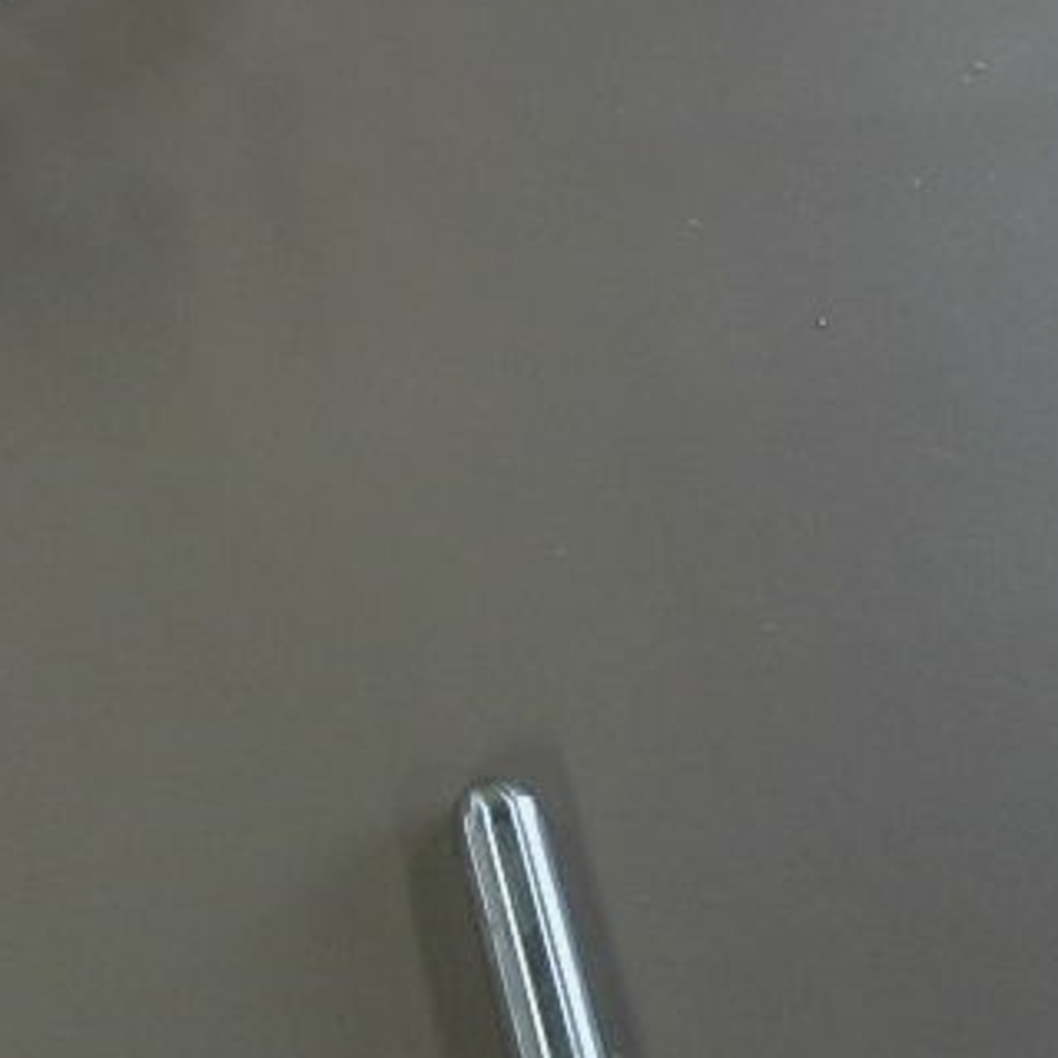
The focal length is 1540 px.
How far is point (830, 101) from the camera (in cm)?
49.1
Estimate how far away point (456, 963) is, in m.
0.40
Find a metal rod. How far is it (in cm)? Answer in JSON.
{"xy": [525, 926], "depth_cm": 39.5}
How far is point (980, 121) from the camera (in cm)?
49.4
